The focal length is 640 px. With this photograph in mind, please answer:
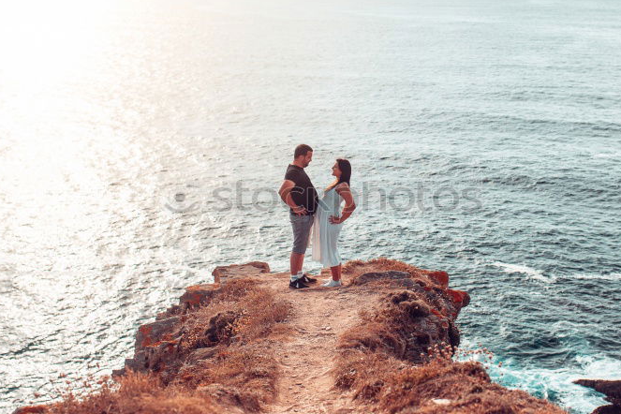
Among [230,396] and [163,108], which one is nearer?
[230,396]

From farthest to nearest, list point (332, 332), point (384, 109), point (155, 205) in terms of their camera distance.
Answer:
1. point (384, 109)
2. point (155, 205)
3. point (332, 332)

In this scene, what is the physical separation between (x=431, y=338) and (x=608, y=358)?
11523 millimetres

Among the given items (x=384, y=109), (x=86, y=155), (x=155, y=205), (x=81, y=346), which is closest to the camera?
(x=81, y=346)

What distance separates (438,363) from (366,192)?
29.3 m

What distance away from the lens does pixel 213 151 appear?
52.0 metres

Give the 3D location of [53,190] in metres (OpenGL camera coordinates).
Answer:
(-17.40, 1.12, -43.60)

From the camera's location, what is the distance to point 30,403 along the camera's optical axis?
22.8 meters

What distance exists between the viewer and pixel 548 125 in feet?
184

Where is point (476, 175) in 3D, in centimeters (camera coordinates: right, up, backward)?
(1152, 218, -4404)

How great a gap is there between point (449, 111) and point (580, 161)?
18.8 m

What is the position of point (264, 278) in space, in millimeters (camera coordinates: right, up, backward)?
(-1476, -2309, -20600)

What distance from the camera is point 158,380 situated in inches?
485

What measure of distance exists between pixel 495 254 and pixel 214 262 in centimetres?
1446

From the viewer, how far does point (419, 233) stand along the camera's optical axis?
35.5 metres

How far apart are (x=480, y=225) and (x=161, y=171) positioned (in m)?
23.6

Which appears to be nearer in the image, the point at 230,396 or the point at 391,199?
the point at 230,396

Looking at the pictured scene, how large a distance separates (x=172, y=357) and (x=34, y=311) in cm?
1487

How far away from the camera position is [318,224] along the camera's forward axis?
17050mm

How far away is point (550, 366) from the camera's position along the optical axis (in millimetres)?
23781

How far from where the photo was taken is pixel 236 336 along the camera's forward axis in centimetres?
1599

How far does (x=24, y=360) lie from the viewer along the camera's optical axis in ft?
84.4

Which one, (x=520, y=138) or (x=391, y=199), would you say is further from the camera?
(x=520, y=138)
